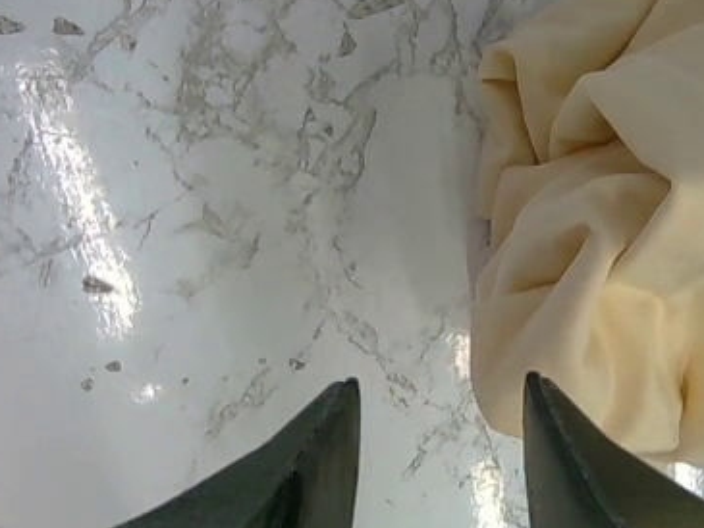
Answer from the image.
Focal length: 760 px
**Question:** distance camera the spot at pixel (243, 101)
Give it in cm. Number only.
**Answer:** 28.0

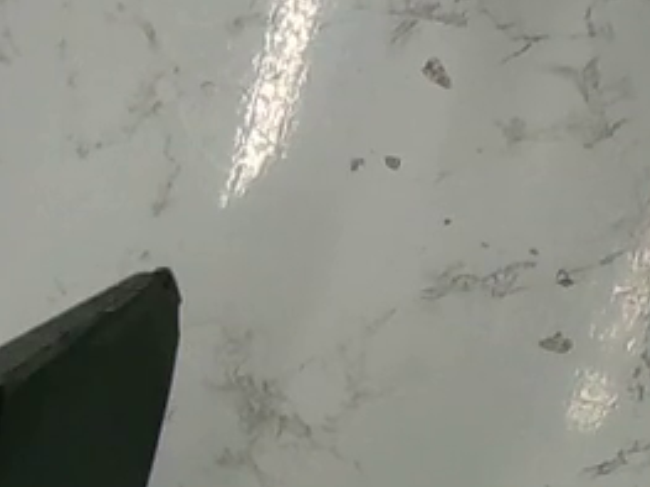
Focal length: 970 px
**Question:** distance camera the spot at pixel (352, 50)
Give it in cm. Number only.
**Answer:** 30.8

